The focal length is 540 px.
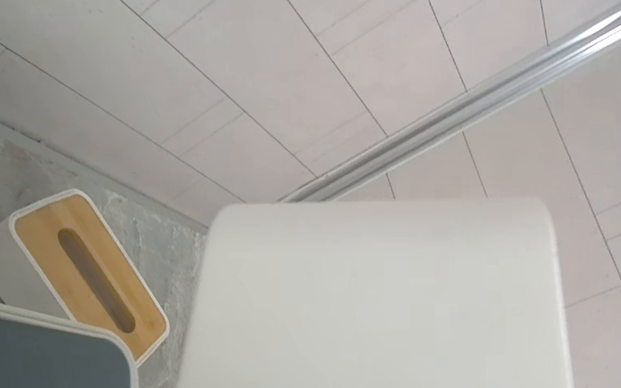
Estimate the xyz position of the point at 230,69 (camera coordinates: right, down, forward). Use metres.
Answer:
(-0.094, -0.130, 0.694)

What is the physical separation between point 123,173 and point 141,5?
0.256m

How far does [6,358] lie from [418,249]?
194mm

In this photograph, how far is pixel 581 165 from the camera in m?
0.748

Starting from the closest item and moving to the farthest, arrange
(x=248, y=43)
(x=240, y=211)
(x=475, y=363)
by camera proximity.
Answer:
(x=475, y=363) → (x=240, y=211) → (x=248, y=43)

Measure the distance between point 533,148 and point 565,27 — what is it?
150mm

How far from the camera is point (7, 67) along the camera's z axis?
0.616 m

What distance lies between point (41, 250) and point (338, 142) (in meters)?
0.462

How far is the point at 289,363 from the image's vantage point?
0.073m

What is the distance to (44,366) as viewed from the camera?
221mm

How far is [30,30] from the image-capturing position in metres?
0.594

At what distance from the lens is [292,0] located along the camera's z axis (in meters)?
0.638

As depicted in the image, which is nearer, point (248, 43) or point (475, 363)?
point (475, 363)

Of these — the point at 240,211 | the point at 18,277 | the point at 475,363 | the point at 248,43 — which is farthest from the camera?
the point at 248,43

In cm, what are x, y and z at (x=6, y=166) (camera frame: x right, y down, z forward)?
(-32.2, -2.0, 61.0)

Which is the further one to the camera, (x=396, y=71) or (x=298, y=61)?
(x=396, y=71)

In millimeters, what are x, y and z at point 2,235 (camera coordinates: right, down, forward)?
(-278, 40, 506)

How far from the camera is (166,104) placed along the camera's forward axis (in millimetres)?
711

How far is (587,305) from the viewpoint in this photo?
68.1 centimetres

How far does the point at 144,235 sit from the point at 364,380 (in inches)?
28.70

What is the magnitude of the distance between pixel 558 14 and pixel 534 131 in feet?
0.458

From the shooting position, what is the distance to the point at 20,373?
21.1cm

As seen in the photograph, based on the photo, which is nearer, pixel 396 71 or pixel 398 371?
pixel 398 371
